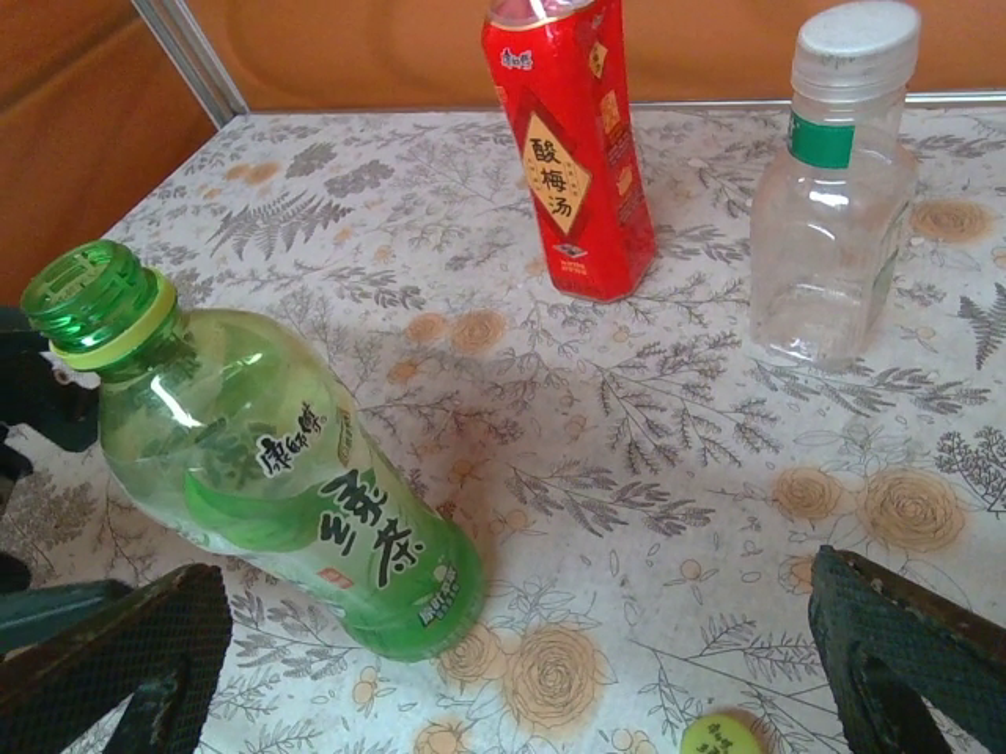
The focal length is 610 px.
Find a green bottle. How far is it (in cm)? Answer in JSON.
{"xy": [269, 473], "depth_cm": 17.1}
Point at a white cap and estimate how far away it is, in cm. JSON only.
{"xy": [852, 44], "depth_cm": 21.0}
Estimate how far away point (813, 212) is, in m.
0.26
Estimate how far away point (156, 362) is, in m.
0.15
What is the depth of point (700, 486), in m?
0.30
